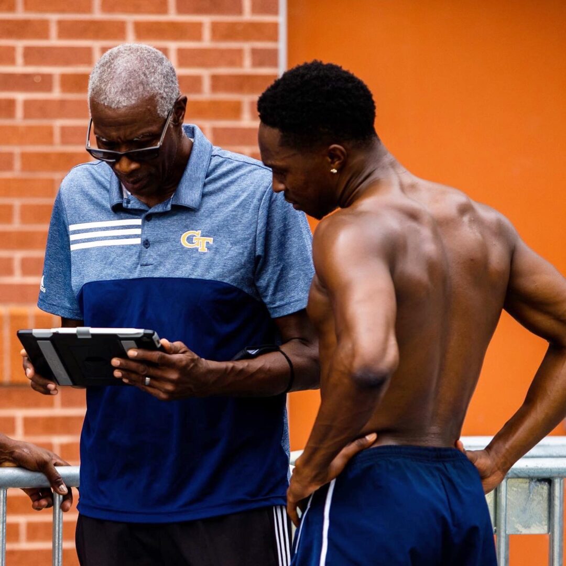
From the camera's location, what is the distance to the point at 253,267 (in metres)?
5.87

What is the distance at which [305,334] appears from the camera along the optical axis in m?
5.96

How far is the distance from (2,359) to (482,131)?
2.66 metres

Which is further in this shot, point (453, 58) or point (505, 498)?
point (453, 58)

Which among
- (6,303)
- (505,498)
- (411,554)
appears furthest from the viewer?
(6,303)

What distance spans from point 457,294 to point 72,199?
1646 millimetres

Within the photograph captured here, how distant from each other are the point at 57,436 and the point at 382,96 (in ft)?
7.53

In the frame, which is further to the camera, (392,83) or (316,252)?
(392,83)

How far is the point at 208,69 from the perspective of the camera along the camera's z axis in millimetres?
8852

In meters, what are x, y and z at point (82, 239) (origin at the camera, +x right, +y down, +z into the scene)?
(-0.61, -0.13, 6.06)

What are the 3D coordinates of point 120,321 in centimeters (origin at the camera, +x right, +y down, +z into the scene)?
(-47, 11, 581)

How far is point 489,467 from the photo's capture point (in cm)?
560

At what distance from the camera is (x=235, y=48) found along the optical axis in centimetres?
884

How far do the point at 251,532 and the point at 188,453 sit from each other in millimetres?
289

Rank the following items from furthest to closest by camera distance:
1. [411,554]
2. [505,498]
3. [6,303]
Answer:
[6,303], [505,498], [411,554]

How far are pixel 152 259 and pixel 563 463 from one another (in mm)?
1532

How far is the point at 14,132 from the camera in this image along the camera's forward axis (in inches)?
347

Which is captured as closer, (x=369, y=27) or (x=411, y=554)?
(x=411, y=554)

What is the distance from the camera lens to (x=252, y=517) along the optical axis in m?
5.74

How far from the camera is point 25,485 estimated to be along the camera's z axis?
6.27m

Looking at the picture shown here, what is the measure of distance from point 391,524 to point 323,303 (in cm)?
57

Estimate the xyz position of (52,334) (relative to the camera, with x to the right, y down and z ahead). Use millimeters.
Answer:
(-612, 137, 5305)

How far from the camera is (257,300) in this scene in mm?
5898
